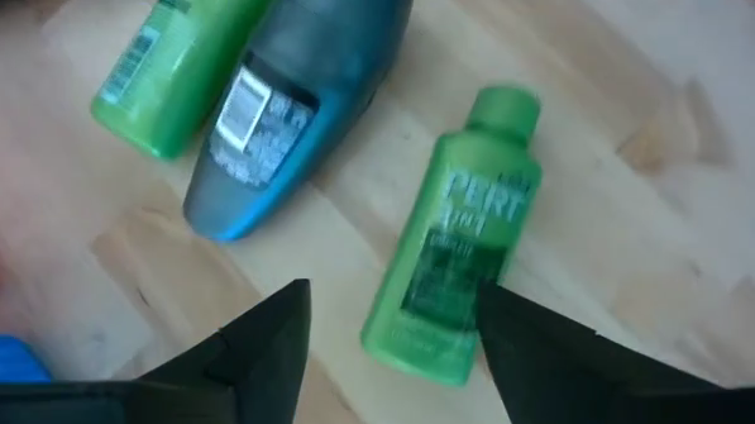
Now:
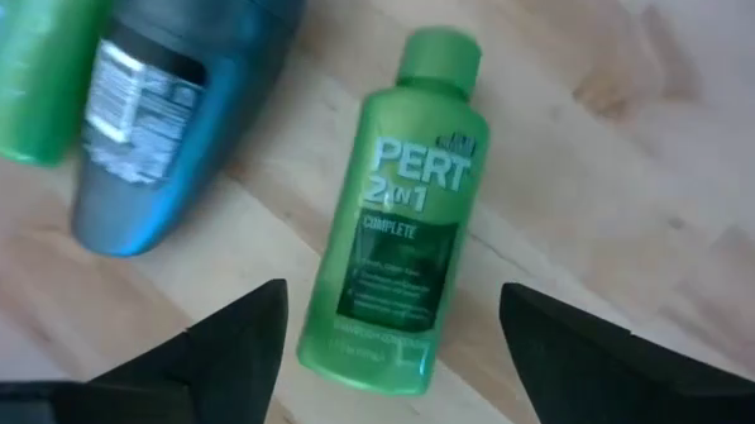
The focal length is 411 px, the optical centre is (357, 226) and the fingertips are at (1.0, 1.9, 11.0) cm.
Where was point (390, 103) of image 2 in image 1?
[462, 143]
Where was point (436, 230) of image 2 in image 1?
[489, 252]
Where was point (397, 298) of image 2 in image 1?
[450, 303]
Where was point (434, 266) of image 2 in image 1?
[485, 281]
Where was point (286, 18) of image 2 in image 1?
[383, 63]
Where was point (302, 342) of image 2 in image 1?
[367, 330]
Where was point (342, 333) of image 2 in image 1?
[402, 326]
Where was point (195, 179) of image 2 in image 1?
[290, 185]
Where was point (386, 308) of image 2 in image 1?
[440, 310]
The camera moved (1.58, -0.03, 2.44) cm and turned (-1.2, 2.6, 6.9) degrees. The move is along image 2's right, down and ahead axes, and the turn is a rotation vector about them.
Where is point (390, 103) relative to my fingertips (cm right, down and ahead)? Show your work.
Match in image 1: (462, 143)
Lens distortion: small
With the camera's turn undone = (462, 143) rotated by (1.2, -2.6, -6.9) degrees = (432, 124)
Shift in x = 432 - 390 = 42 px
Pixels from centre = 432 - 357 = 75 px
Depth = (focal length × move right - pixels from centre × move ahead) / shift = (411 × 1.58 - 75 × 2.44) / 42 = (649.38 - 183) / 42 = 466.38 / 42 = 11.1 cm
Right of the camera = (x - centre x) × depth / focal length = (390 - 357) × 11.1 / 411 = 0.9 cm
Down from the camera = (y - centre y) × depth / focal length = (103 - 226) × 11.1 / 411 = -3.3 cm
From the fingertips = (right, down, depth) - fingertips = (0.9, -3.3, 11.1) - (1.0, 1.9, 11.0) = (-0.1, -5.2, 0.1) cm
Between the fingers? no
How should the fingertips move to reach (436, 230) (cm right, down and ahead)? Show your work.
Match in image 1: (489, 252)
Lens distortion: small
With the camera's turn undone = (489, 252) rotated by (1.2, -2.6, -6.9) degrees = (470, 228)
Shift in x = 470 - 436 = 34 px
Pixels from centre = 470 - 357 = 113 px
Depth = (focal length × move right - pixels from centre × move ahead) / shift = (411 × 1.58 - 113 × 2.44) / 34 = (649.38 - 275.72) / 34 = 373.66 / 34 = 11.0 cm
Right of the camera = (x - centre x) × depth / focal length = (436 - 357) × 11.0 / 411 = 2.1 cm
Down from the camera = (y - centre y) × depth / focal length = (230 - 226) × 11.0 / 411 = 0.1 cm
From the fingertips = (right, down, depth) - fingertips = (2.1, 0.1, 11.0) - (1.0, 1.9, 11.0) = (1.1, -1.8, 0.0) cm
Between the fingers? maybe
